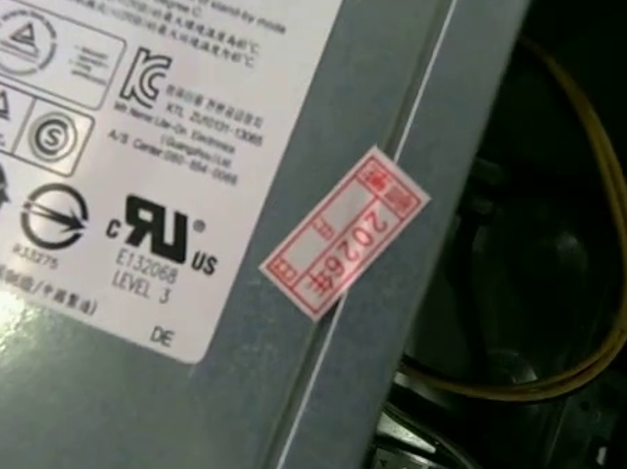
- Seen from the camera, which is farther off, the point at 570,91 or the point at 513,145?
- The point at 513,145 is further away.
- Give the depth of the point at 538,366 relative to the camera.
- It's roughly 0.209 m from the lens.
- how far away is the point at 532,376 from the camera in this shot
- 0.209 m from the camera.
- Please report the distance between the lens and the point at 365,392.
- It's about 0.049 m away.
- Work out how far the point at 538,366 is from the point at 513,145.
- It's about 0.081 m.
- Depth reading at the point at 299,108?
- Somewhere near 0.050 m.
